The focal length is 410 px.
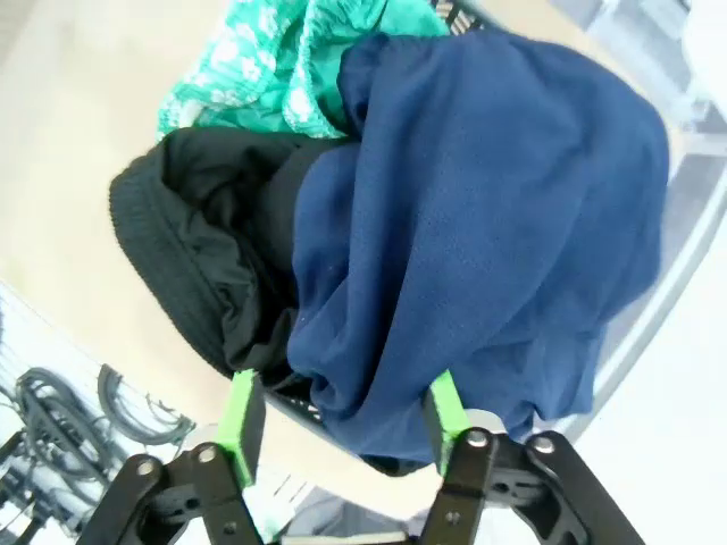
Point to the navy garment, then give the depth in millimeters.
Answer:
(487, 228), 124 millimeters

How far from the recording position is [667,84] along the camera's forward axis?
1075 mm

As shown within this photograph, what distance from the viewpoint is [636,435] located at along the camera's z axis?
1146 mm

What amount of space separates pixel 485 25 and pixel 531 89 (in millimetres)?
152

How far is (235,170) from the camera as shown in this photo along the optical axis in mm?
209

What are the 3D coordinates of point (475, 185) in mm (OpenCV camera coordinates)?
(35, -30, 124)

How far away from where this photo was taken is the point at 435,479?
46.4 centimetres

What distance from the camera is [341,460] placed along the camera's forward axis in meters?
0.45

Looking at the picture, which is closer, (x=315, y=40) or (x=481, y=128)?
(x=481, y=128)

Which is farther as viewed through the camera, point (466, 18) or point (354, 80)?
point (466, 18)

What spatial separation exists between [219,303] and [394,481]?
0.34 meters

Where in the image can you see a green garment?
[289,63]

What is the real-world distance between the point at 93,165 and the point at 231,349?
0.28 m

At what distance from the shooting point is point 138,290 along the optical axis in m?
0.40

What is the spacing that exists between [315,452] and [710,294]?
1.51 meters

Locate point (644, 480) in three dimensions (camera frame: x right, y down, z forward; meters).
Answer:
(0.908, 0.638, 0.999)

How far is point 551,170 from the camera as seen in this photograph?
12.4 cm

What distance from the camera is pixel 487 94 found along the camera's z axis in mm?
124

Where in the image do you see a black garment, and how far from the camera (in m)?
[210, 244], 0.217 m

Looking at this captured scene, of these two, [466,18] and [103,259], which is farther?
[103,259]
